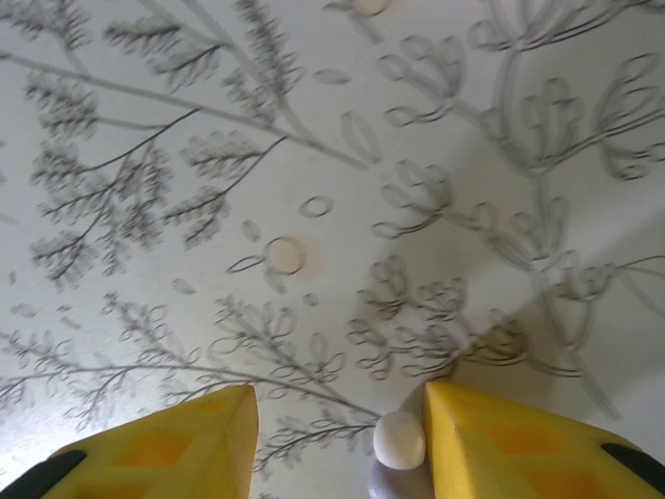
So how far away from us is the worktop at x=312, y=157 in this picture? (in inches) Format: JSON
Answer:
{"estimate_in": 3.4}
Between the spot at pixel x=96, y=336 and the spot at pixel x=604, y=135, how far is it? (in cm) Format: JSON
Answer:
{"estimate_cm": 12.8}
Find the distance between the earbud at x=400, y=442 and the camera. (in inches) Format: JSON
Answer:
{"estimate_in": 3.7}
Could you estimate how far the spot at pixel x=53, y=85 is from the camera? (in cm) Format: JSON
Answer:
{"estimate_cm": 9.2}
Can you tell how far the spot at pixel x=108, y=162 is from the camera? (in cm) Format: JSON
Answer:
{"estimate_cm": 9.5}
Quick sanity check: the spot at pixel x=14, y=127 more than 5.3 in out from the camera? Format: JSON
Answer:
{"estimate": false}
